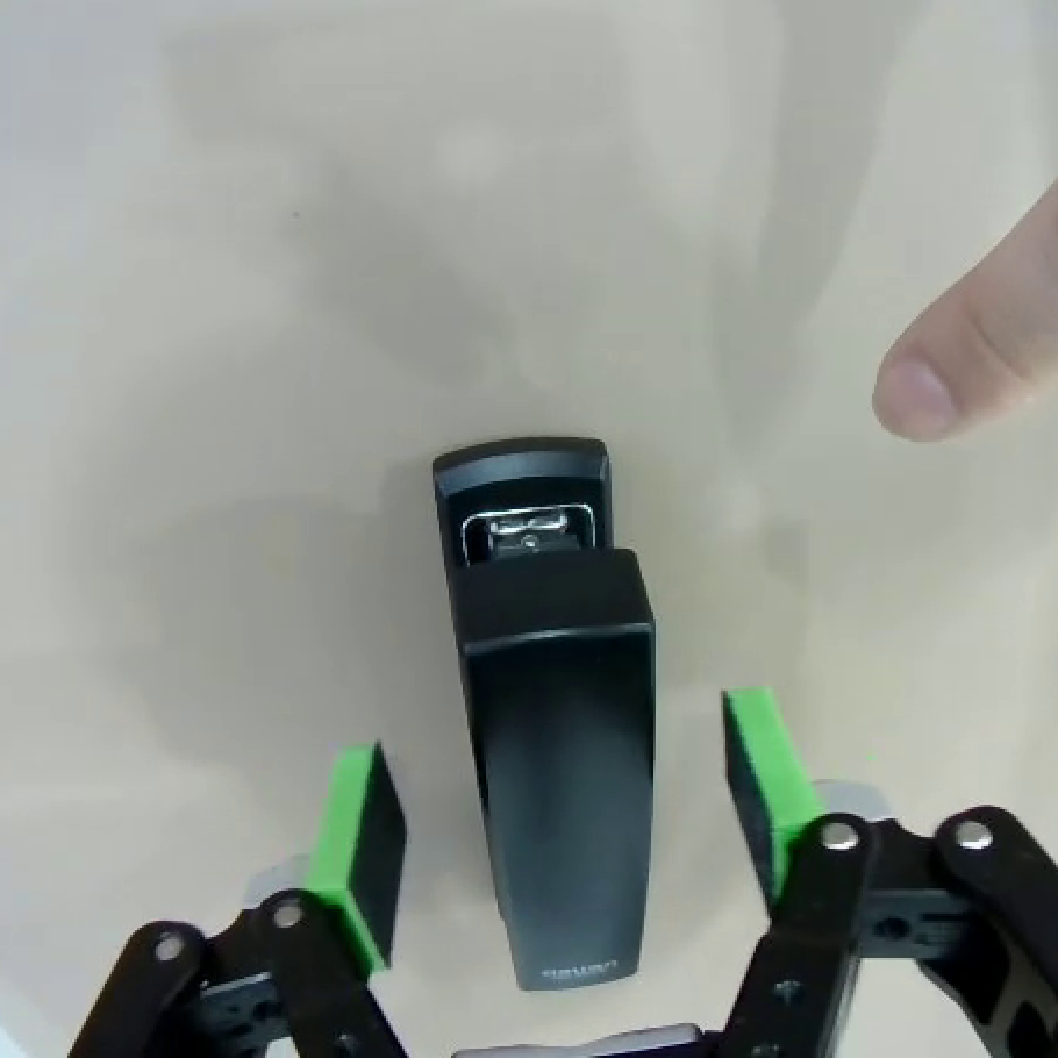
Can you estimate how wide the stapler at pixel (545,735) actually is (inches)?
1

